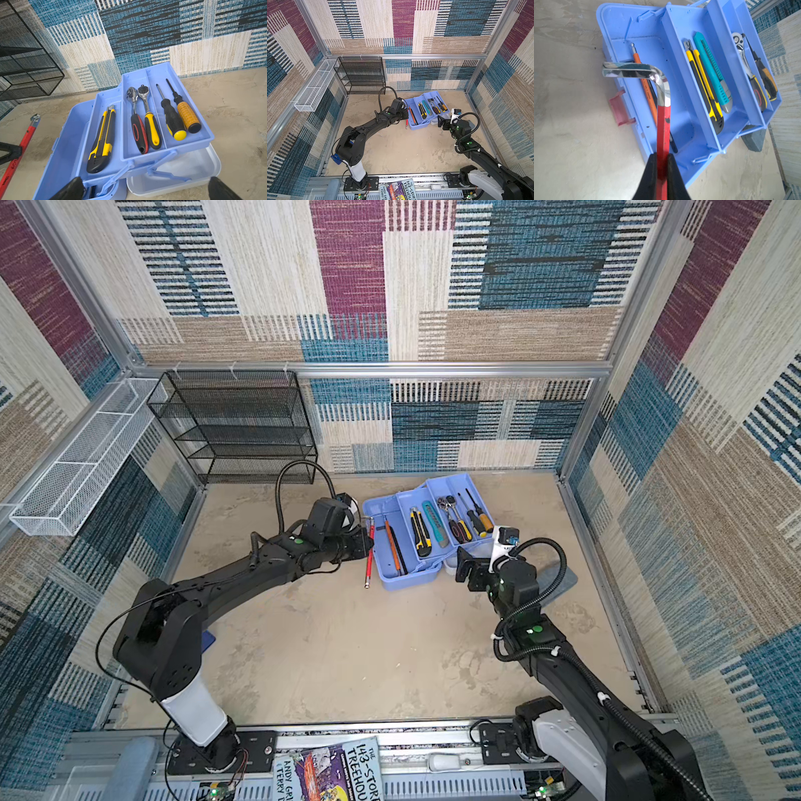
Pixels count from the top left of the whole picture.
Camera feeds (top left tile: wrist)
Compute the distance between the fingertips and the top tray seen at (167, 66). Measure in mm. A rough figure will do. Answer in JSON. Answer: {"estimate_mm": 291}
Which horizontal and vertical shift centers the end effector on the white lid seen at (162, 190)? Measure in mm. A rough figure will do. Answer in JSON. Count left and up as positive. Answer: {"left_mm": -28, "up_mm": -105}
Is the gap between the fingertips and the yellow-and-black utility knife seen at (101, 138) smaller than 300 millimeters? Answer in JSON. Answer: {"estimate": true}
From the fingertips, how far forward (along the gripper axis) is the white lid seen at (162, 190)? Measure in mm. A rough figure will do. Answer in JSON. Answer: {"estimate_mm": 68}
